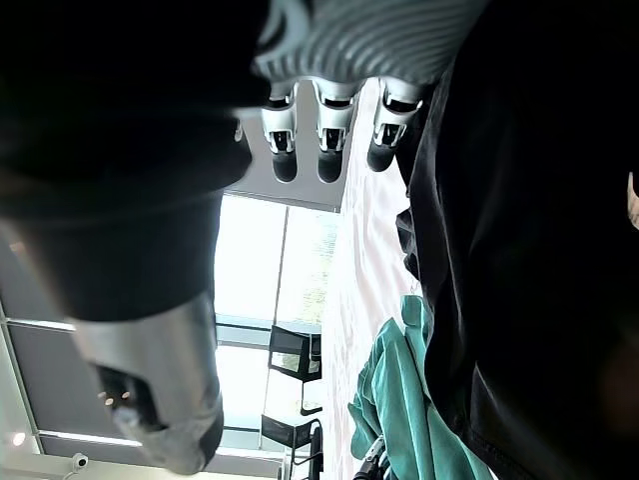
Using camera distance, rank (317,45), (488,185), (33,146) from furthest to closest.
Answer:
(488,185), (317,45), (33,146)

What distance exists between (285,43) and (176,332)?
66mm

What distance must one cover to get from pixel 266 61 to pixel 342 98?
2.16 inches

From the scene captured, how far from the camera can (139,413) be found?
0.073 metres

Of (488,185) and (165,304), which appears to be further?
(488,185)

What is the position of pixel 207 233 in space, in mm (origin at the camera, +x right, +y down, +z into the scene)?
(-22, -4, 64)

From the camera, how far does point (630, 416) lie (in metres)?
0.093

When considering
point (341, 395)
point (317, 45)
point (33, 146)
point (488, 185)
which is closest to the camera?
point (33, 146)

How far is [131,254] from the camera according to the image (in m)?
0.056

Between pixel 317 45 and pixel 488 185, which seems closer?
pixel 317 45

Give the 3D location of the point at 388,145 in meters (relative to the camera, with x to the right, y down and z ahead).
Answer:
(0.035, -0.048, 0.137)

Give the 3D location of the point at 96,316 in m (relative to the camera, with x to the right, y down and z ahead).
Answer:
(-0.043, 0.013, 0.060)

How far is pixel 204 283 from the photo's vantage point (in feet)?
0.222

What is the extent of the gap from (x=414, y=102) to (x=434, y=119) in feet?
0.133

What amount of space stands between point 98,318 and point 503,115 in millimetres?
153

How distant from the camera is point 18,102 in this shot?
4.3 centimetres

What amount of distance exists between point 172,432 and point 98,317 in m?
0.039

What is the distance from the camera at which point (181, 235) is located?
0.059 metres

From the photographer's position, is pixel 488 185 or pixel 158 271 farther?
pixel 488 185

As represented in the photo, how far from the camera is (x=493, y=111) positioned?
0.124 meters

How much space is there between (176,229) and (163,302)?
0.053 feet

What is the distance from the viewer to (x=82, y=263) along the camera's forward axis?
54 millimetres

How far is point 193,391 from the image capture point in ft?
0.249
